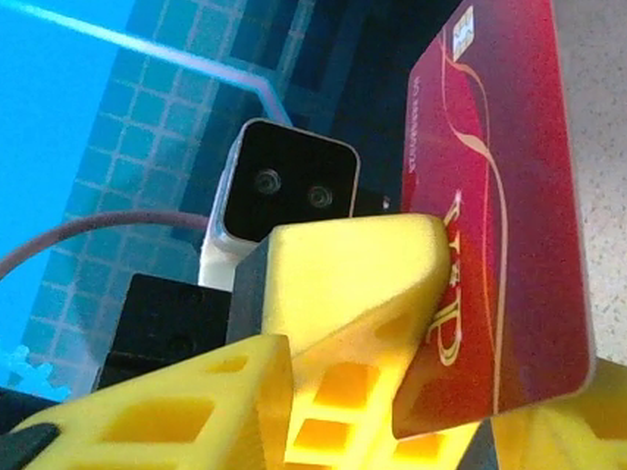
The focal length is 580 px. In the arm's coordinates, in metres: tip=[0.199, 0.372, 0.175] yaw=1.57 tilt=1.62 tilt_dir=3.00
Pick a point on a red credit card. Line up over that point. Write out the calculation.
Red credit card: pixel (507, 345)
Going straight down, the gripper lands at: (389, 366)
Error right in the image ≈ 0.019 m
Error up in the image ≈ -0.015 m (measured in the arm's xy plane; from this camera angle, the point appears above the landing spot)
Image right, in the arm's axes = (cos(yaw), sin(yaw)) = (cos(1.57), sin(1.57)) = (0.001, 1.000)
Image up, in the arm's axes = (-sin(yaw), cos(yaw)) = (-1.000, 0.001)
Move = error right × image right + error up × image up = 0.019 × (0.001, 1.000) + (-0.015) × (-1.000, 0.001) = (0.015, 0.019) m
Target = tip + move = (0.199, 0.372) + (0.015, 0.019) = (0.214, 0.391) m
Length of the move = √(0.015² + 0.019²) = 0.024 m
Lined up already (within 0.02 m)? 0.024 ≥ 0.02, so no
